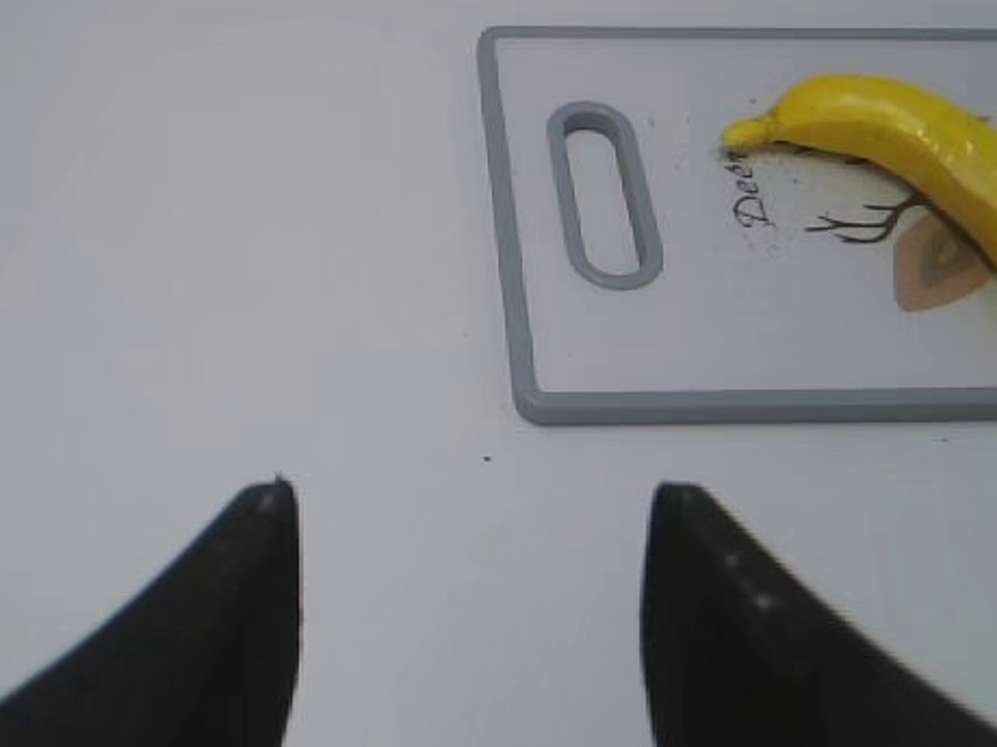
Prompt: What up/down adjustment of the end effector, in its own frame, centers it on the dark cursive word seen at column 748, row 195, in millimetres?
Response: down 55 mm

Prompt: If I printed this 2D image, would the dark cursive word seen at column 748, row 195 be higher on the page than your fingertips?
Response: yes

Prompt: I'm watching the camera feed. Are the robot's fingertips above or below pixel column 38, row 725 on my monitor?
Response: above

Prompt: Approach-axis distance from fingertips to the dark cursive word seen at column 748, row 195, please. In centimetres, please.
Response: 35.0 cm

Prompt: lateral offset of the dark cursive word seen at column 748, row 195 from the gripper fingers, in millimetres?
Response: right 126 mm

